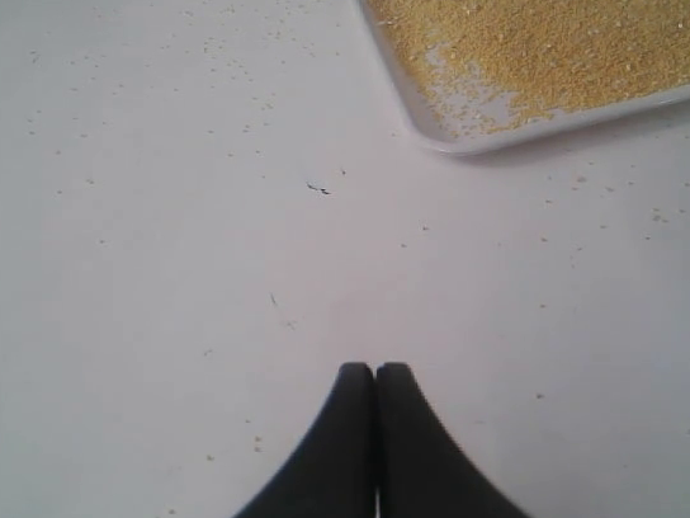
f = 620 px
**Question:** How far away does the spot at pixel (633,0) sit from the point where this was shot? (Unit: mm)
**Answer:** around 365 mm

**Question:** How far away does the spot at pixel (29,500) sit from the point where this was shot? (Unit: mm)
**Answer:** around 233 mm

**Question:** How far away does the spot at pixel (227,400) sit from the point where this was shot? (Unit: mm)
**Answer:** around 246 mm

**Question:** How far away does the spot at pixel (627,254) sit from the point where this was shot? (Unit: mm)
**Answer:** around 263 mm

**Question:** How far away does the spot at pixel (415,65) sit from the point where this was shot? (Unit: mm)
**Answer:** around 364 mm

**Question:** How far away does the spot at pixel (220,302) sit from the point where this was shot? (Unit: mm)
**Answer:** around 276 mm

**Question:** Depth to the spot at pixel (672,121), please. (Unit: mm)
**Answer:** around 309 mm

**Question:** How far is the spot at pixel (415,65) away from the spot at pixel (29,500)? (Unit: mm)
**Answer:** around 285 mm

